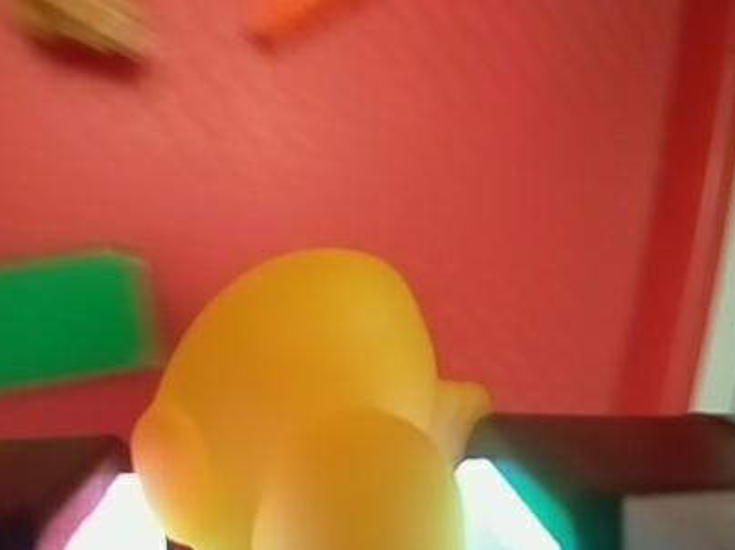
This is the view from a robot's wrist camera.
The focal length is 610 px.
I'm trying to figure out if point column 598, row 151 or point column 233, row 127 is closer to the camera. Which?
(A) point column 598, row 151 (B) point column 233, row 127
Answer:
(B)
I'd like the distance from the camera to point column 596, row 88.
(A) 19.0cm (B) 36.7cm (C) 9.9cm (D) 5.1cm
Answer:
(A)
In the actual world, point column 112, row 242 is how far from point column 35, row 123?
(A) 3.6cm (B) 6.7cm
Answer:
(A)
how far between point column 598, row 151 and point column 233, row 127
(A) 6.1cm (B) 11.2cm
Answer:
(B)
Tell me the distance from the viewpoint to point column 112, row 242.
(A) 15.2cm (B) 30.9cm (C) 7.4cm
Answer:
(A)
